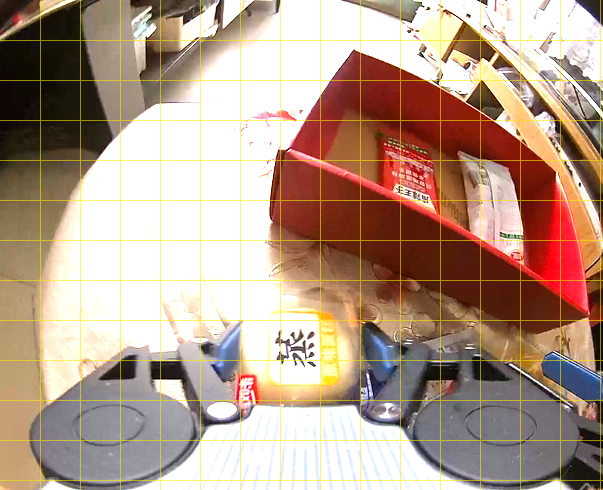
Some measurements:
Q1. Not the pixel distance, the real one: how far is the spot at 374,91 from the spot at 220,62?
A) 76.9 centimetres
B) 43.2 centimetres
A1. A)

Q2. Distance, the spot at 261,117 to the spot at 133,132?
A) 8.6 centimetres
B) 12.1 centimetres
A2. B)

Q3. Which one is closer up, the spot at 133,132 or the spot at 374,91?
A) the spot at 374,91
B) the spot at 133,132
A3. B)

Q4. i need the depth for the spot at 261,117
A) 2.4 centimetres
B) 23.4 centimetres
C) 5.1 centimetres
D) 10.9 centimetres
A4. B)

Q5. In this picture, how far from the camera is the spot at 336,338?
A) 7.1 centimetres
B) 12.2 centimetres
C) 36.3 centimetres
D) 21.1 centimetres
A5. B)

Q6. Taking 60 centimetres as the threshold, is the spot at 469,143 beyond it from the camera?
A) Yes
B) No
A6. B)

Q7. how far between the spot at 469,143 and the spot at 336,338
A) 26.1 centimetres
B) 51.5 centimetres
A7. A)

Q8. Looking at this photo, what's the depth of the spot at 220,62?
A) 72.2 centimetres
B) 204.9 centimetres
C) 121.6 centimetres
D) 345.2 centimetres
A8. A)

